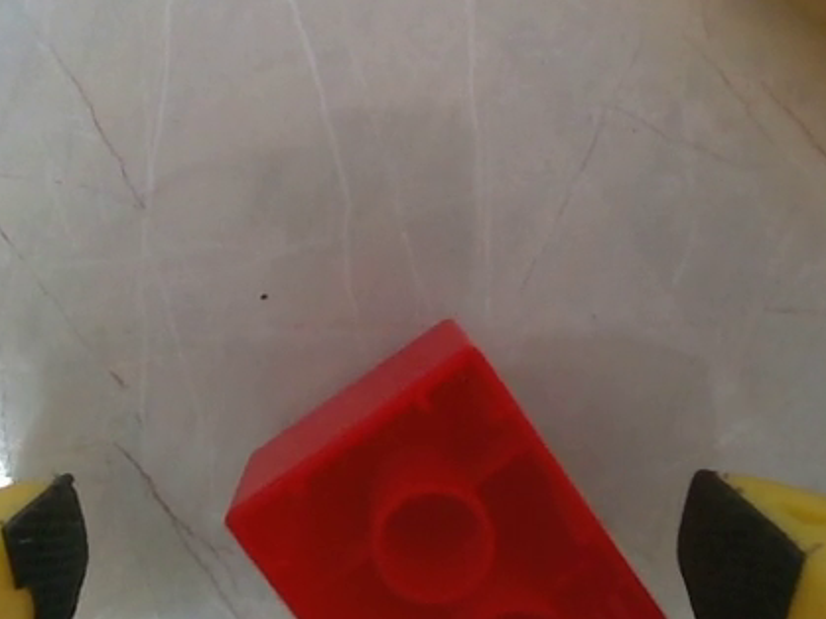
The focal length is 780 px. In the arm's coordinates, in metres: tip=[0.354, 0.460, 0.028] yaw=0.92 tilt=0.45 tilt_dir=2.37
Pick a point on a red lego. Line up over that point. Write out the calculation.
Red lego: pixel (458, 543)
Spot straight below the gripper: (381, 519)
Gap right in the image ≈ 0.007 m
Gap up in the image ≈ 0.002 m
Image right, in the arm's axes = (cos(yaw), sin(yaw)) = (cos(0.92), sin(0.92)) = (0.606, 0.796)
Image up, in the arm's axes = (-sin(yaw), cos(yaw)) = (-0.796, 0.606)
Move = gap right * image right + gap up * image up = 0.007 * (0.606, 0.796) + 0.002 * (-0.796, 0.606) = (0.003, 0.007) m
Goal = tip + move = (0.354, 0.460) + (0.003, 0.007) = (0.357, 0.467) m
Length of the move = sqrt(0.003^2 + 0.007^2) = 0.008 m
Lined up to begin with (within 0.02 m)? 0.008 < 0.02, so yes
